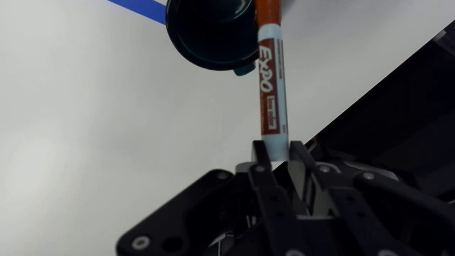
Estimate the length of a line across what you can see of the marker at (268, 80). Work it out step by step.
Real size ≈ 1.7 cm
Edges: (259, 81), (284, 79)
Size in pixels = √((284 - 259)² + (81 - 79)²) = 25 px
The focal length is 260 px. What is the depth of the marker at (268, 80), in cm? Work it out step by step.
Distance from the camera = focal length × real size / size in pixels = 260 × 1.7 / 25 = 17.7 cm
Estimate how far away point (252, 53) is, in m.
0.268
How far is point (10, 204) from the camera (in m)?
0.656
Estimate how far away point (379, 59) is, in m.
0.403
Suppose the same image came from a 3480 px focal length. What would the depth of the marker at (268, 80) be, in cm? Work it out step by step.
Distance from the camera = focal length × real size / size in pixels = 3480 × 1.7 / 25 = 236.6 cm
